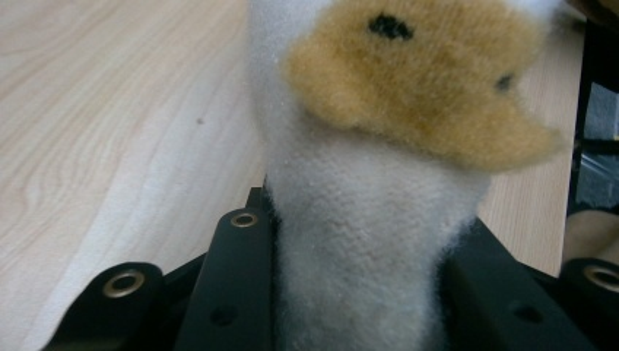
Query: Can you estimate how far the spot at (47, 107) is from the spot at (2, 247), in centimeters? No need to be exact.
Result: 8 cm
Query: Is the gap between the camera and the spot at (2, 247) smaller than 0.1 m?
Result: no
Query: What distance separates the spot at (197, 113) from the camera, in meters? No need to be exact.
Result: 0.19 m
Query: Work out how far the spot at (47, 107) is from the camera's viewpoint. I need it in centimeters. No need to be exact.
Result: 18 cm
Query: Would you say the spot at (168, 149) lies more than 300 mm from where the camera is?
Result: no
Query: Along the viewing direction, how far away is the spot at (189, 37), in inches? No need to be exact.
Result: 8 in
